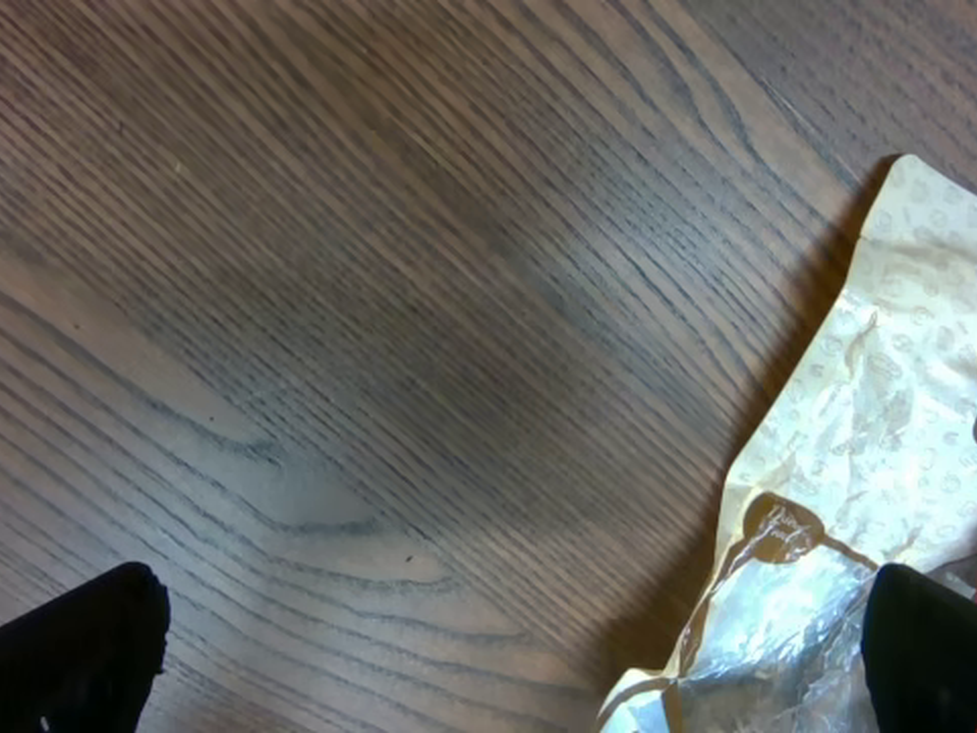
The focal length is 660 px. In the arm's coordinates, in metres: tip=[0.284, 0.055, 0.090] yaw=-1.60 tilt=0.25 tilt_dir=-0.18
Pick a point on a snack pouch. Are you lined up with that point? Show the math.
Snack pouch: pixel (965, 396)
Spot straight below the gripper: (487, 413)
Gap right in the picture ~ 0.122 m
Gap up in the picture ~ 0.012 m
Picture right, in the arm's axes = (cos(yaw), sin(yaw)) = (cos(-1.60), sin(-1.60)) = (-0.029, -1.000)
Picture up, in the arm's axes = (-sin(yaw), cos(yaw)) = (1.000, -0.029)
Move = gap right * picture right + gap up * picture up = 0.122 * (-0.029, -1.000) + 0.012 * (1.000, -0.029) = (0.008, -0.122) m
New position = tip + move = (0.284, 0.055) + (0.008, -0.122) = (0.292, -0.067) m
Distance to move = sqrt(0.008**2 + (-0.122)**2) = 0.122 m
Lined up (within 0.02 m)? 0.122 >= 0.02, so no
